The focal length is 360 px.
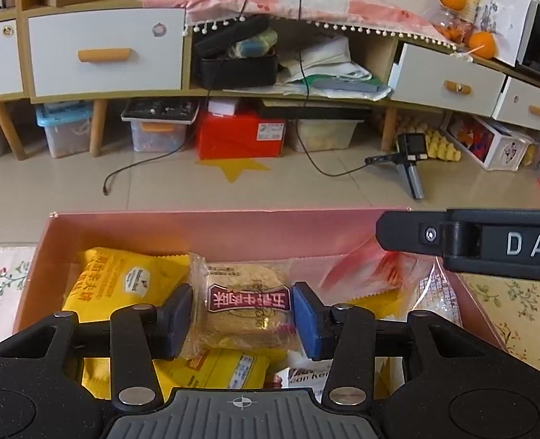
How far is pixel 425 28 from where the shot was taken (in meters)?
0.859

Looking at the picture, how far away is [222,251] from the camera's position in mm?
236

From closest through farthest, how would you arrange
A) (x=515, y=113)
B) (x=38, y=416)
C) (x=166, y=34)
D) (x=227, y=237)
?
1. (x=38, y=416)
2. (x=227, y=237)
3. (x=166, y=34)
4. (x=515, y=113)

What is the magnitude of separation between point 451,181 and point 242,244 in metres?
1.056

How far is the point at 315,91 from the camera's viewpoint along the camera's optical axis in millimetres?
856

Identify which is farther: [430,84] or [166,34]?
[430,84]

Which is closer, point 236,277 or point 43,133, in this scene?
point 236,277

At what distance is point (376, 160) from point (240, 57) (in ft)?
1.556

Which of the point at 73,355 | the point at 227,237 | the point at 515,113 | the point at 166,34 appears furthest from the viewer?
the point at 515,113

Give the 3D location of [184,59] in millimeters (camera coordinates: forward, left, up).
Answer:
(749, 192, 366)

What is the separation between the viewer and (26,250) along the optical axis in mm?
222

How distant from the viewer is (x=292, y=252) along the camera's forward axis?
0.829ft

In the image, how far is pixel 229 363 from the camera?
0.532 feet

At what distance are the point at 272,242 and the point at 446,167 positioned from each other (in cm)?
111.5

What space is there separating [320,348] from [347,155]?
101.6 centimetres

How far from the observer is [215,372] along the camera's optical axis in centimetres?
15.7

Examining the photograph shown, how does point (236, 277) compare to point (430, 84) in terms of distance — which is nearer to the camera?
point (236, 277)

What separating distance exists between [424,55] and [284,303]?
0.960 m

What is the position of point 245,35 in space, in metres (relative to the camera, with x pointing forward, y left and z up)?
(0.732, 0.050, 0.411)

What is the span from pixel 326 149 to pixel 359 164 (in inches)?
4.32

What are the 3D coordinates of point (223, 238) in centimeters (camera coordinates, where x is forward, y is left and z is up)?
(23.1, 3.0, -1.3)

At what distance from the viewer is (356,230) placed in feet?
0.848

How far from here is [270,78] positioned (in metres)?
0.831
